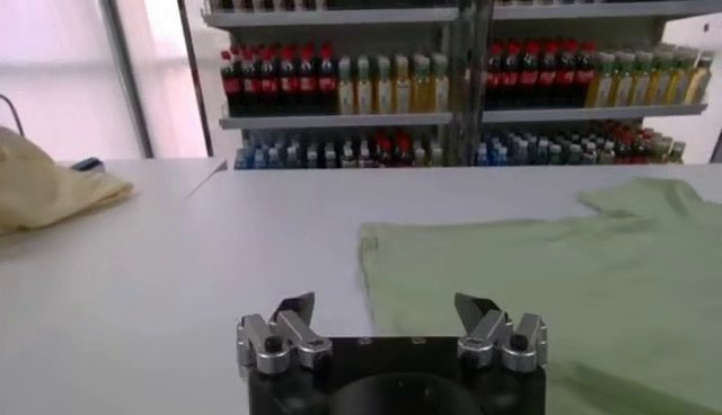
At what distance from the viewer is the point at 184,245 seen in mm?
449

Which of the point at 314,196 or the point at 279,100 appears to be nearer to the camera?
the point at 314,196

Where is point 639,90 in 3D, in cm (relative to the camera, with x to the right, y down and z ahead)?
(101.7, -44.6, 135.6)

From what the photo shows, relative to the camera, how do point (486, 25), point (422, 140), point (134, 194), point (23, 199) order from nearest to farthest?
point (23, 199) → point (134, 194) → point (486, 25) → point (422, 140)

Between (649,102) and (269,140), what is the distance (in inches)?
59.19

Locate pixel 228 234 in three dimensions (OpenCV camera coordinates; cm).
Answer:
(-17.3, 2.9, 47.0)

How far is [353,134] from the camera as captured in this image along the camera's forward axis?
160.9 cm

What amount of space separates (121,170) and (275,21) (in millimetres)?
791

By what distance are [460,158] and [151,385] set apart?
4.155 ft

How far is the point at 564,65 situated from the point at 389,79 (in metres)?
0.639

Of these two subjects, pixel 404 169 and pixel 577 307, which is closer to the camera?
pixel 577 307

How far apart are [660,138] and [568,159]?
0.400 meters

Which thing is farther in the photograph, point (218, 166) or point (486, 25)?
point (486, 25)

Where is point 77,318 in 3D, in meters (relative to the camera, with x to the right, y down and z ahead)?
(-0.265, 0.099, 0.338)

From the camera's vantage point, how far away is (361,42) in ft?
4.985

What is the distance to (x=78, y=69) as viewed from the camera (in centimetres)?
175.6

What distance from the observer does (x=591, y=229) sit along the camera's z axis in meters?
0.473

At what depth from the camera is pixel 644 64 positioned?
1.321 m

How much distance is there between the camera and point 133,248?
44.3cm

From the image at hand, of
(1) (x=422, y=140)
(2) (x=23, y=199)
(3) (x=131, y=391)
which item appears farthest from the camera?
(1) (x=422, y=140)

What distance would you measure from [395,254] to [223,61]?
1288 millimetres

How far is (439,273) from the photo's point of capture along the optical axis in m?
0.400

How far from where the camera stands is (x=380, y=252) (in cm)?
43.2
